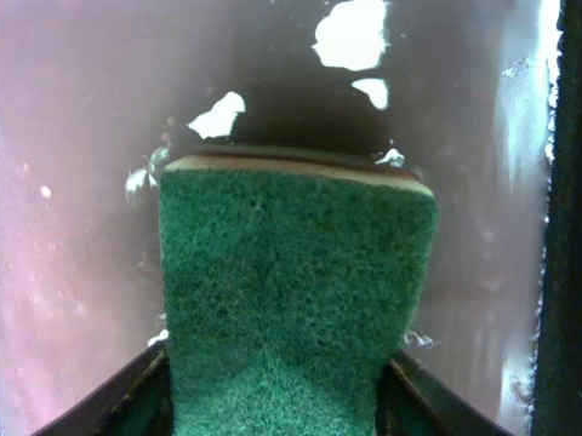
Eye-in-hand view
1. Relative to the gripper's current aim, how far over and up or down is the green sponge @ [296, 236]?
right by 0.2 inches; up by 1.5 inches
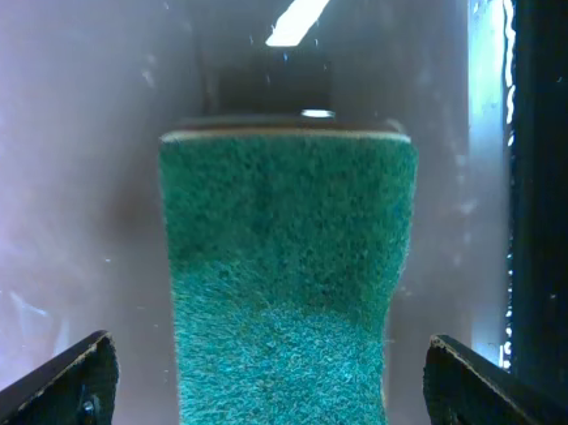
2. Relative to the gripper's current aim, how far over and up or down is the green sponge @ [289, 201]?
right by 0.2 inches; up by 1.3 inches
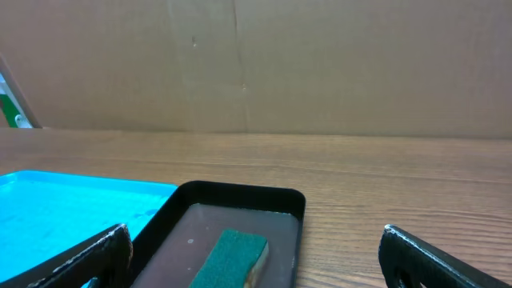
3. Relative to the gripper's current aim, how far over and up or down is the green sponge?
left by 1.0 inches; down by 6.0 inches
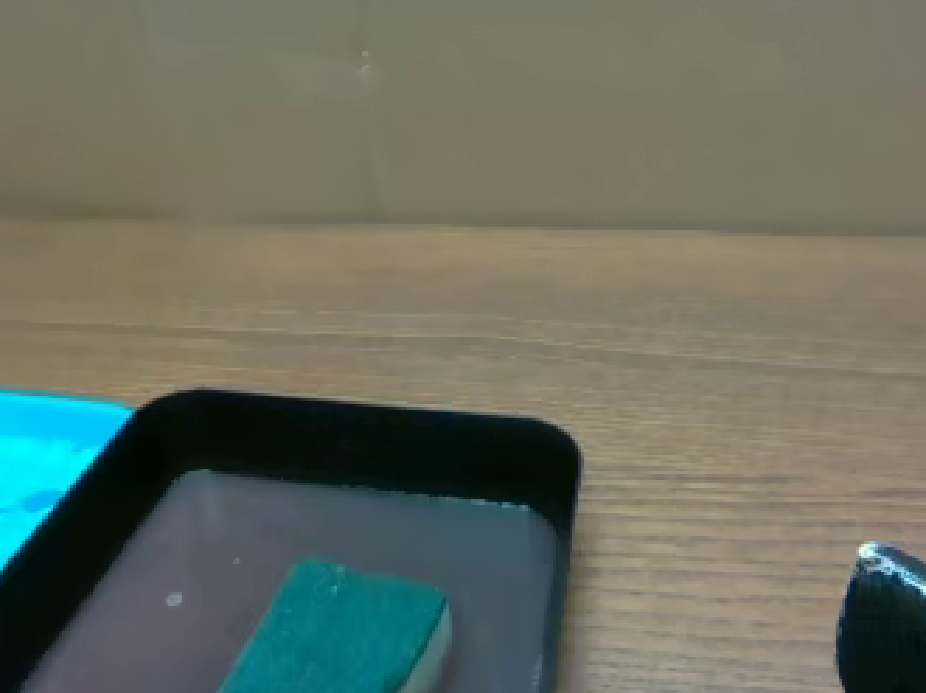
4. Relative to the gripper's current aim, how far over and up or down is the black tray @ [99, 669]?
left by 4.1 inches; down by 7.3 inches
